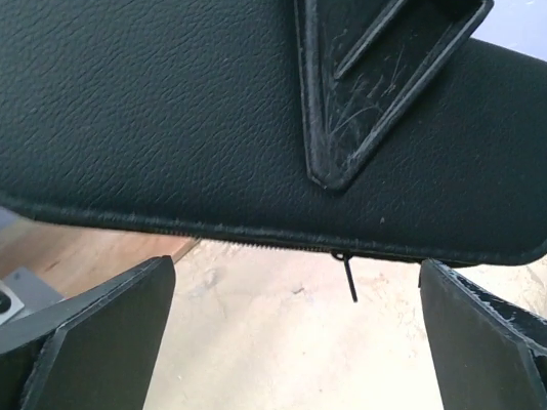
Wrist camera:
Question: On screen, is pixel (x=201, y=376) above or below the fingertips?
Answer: below

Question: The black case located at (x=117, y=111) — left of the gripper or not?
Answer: yes

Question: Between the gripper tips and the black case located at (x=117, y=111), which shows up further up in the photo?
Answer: the black case located at (x=117, y=111)

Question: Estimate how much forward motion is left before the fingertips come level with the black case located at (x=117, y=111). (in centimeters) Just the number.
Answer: 2.2

